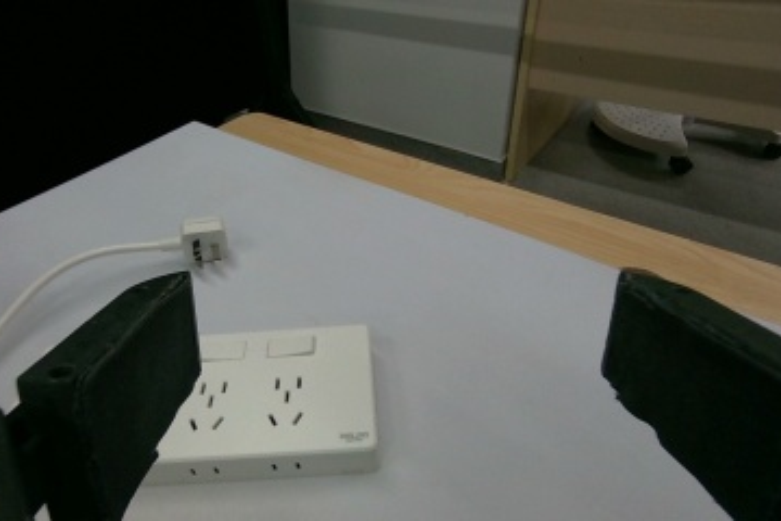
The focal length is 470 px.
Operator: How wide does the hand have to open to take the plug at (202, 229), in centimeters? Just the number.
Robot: 3.4
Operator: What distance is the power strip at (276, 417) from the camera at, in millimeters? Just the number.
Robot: 255
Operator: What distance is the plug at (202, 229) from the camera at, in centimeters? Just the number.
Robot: 37.7
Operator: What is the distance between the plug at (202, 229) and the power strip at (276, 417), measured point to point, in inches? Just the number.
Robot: 7.2
